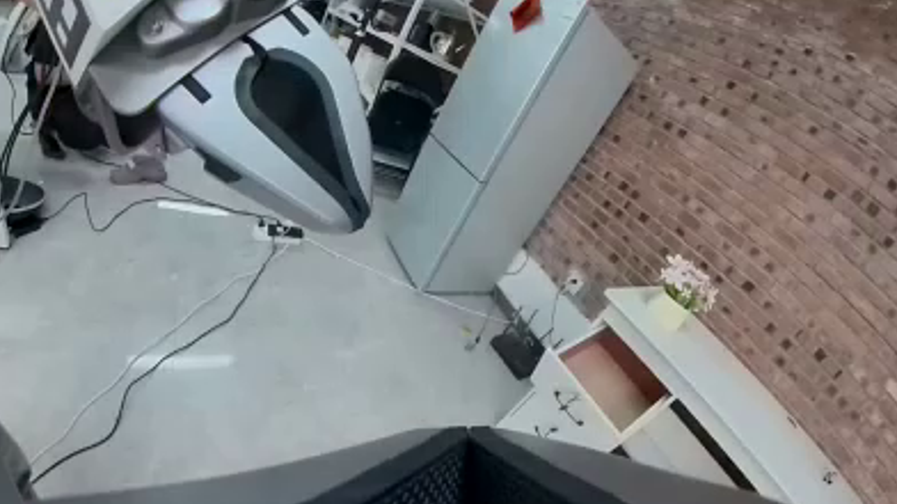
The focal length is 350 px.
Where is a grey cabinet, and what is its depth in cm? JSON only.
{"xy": [511, 136], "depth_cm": 138.5}
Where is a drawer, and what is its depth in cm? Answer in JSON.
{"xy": [612, 369], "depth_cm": 107.4}
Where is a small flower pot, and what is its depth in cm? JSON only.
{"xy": [683, 289], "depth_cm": 93.4}
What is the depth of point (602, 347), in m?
1.14
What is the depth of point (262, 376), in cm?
100.1
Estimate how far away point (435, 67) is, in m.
2.24
